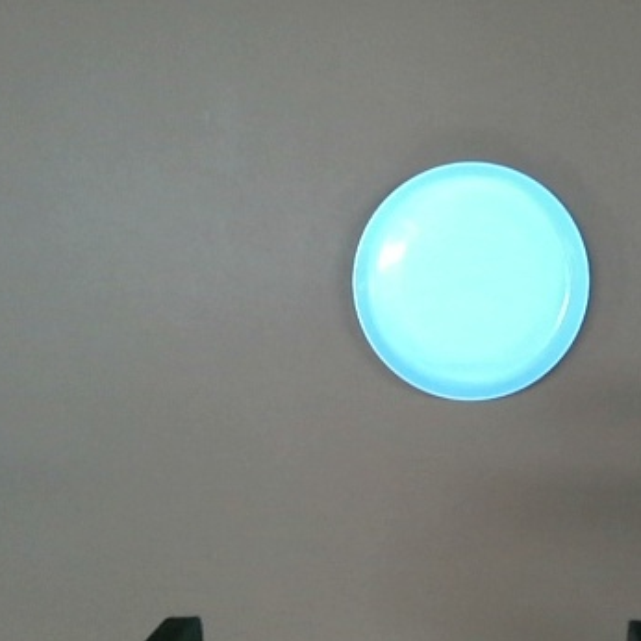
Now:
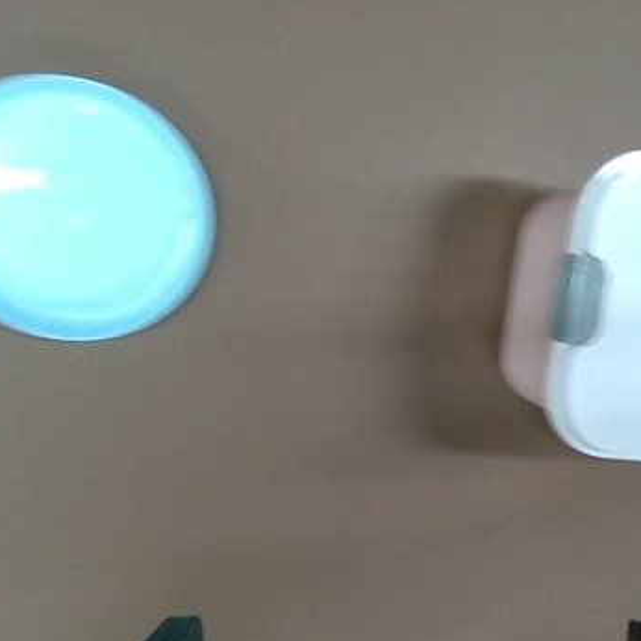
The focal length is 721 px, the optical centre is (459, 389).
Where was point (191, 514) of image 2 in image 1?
[542, 575]
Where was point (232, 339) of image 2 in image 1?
[598, 408]
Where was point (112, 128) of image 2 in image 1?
[510, 207]
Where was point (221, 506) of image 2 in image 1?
[570, 572]
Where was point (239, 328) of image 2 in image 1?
[606, 397]
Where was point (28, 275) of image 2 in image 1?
[428, 338]
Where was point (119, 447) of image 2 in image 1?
[485, 502]
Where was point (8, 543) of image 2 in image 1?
[384, 577]
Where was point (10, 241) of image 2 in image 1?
[417, 308]
